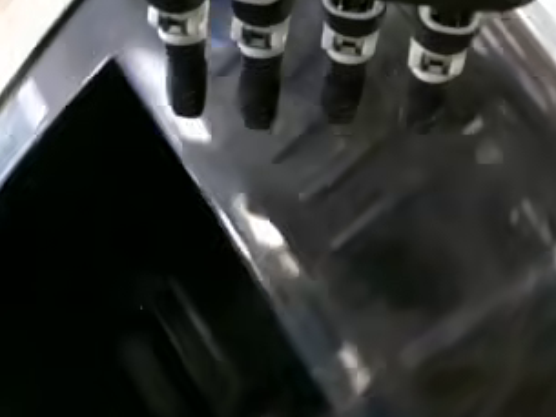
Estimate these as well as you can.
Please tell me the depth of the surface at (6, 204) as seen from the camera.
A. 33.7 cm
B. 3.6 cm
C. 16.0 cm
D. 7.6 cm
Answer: A
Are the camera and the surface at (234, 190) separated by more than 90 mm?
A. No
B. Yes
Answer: B
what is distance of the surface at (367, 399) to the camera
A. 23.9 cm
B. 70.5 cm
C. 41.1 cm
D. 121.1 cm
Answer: A
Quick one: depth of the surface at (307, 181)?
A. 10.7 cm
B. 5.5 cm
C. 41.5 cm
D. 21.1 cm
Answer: D
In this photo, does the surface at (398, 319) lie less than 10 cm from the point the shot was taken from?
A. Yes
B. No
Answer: B
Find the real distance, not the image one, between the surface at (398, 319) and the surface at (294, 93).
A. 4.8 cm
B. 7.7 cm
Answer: B
